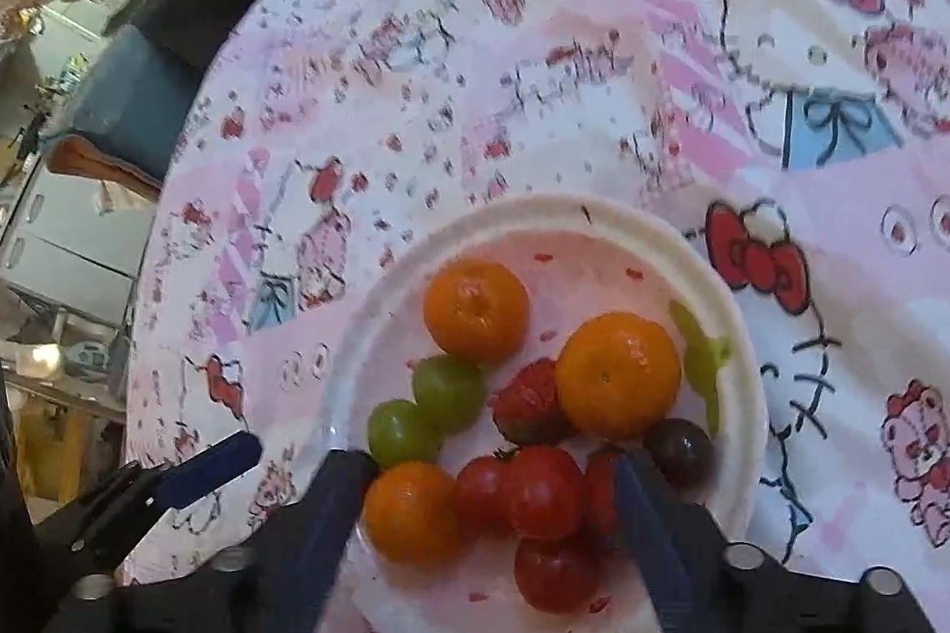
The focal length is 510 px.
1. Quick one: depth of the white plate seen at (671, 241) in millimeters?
168
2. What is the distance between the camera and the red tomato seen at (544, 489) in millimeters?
155
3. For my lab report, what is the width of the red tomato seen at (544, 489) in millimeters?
27
